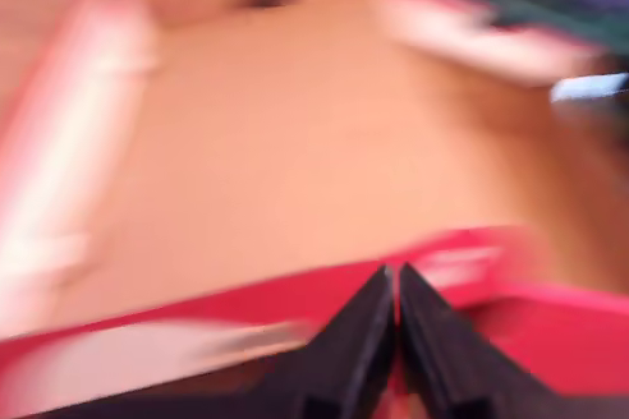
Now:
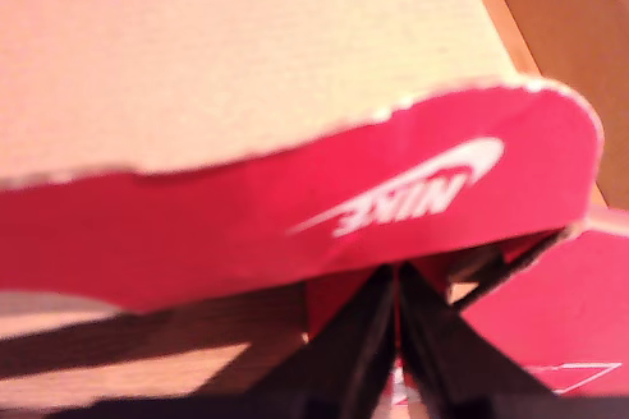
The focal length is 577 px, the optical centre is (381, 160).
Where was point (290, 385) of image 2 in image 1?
on the gripper
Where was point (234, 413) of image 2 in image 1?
on the gripper
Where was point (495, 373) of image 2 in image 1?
on the gripper
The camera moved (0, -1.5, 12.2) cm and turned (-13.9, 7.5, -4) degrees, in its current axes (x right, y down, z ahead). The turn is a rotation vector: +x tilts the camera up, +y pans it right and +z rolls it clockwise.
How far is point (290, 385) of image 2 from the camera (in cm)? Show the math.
Match in image 1: it moves with the camera, so can't triangulate
Estimated depth ≈ 8.2 cm
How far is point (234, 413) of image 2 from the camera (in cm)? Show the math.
Match in image 1: it moves with the camera, so can't triangulate
Estimated depth ≈ 5.7 cm
